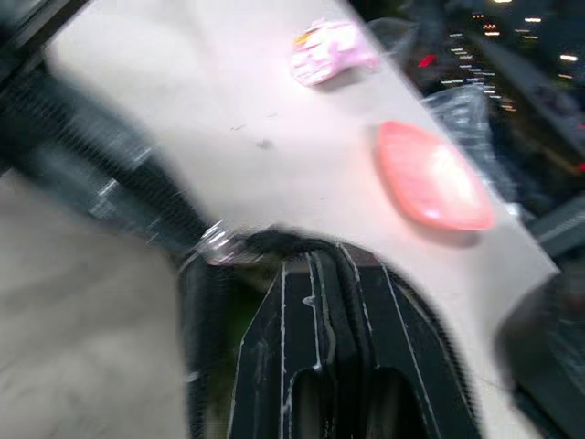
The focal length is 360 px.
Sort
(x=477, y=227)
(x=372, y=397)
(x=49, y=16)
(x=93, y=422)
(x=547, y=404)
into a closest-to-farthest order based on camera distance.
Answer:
(x=372, y=397) < (x=49, y=16) < (x=93, y=422) < (x=547, y=404) < (x=477, y=227)

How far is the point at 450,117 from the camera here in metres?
0.864

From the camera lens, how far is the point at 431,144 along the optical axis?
0.424 metres

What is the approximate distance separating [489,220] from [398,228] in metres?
0.118

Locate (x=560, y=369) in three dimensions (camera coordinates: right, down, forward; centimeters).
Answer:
(20.6, 11.0, 27.0)

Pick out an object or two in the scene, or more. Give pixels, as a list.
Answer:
- black pull cord (275, 243)

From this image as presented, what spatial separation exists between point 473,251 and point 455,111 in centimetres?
58.0

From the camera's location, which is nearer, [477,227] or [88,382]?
[88,382]

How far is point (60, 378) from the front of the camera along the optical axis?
0.516ft

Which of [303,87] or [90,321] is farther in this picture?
[303,87]

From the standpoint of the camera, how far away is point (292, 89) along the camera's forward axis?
40.1 centimetres

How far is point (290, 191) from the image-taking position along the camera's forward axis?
1.000ft

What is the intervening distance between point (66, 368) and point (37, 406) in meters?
0.017

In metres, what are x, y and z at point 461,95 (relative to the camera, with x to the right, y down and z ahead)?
(0.415, -0.307, 0.856)

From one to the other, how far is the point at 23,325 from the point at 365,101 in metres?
0.433

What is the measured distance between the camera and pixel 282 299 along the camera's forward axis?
0.223 ft

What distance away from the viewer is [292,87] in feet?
1.327

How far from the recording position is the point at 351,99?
0.459m
